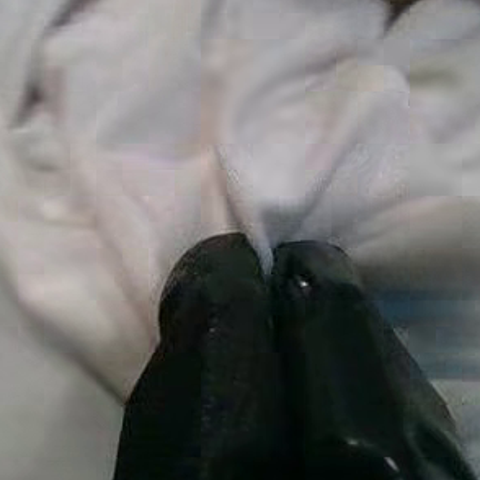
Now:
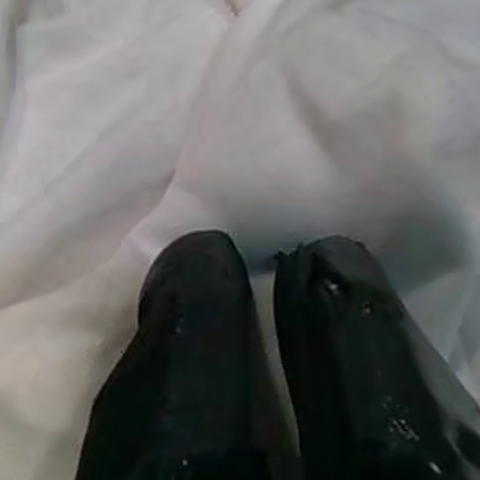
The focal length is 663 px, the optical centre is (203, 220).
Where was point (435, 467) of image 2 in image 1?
on the gripper
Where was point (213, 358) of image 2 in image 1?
on the gripper
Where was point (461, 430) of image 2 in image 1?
on the gripper
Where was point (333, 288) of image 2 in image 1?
on the gripper
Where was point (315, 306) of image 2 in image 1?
on the gripper
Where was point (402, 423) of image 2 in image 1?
on the gripper
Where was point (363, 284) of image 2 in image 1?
on the gripper
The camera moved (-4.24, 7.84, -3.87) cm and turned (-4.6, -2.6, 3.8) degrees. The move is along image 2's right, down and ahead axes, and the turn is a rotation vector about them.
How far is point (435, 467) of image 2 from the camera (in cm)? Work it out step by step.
In image 1: it moves with the camera, so can't triangulate
Estimated depth ≈ 5.7 cm
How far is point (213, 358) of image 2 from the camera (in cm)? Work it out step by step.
In image 1: it moves with the camera, so can't triangulate
Estimated depth ≈ 6.7 cm
